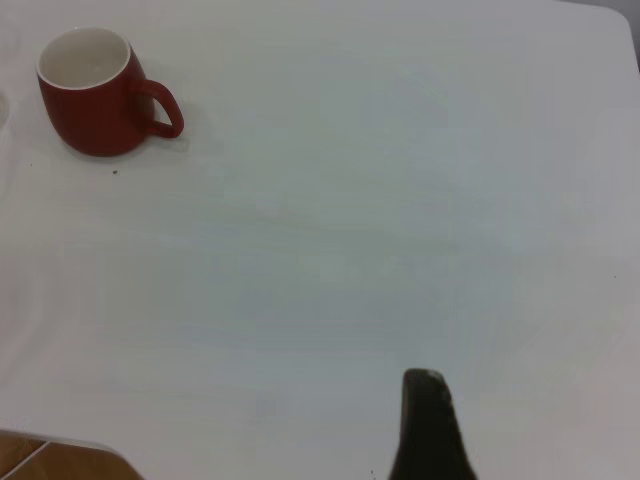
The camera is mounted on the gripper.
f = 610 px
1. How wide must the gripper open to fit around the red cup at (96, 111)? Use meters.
0.089
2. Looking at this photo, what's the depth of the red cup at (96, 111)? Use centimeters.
52.6
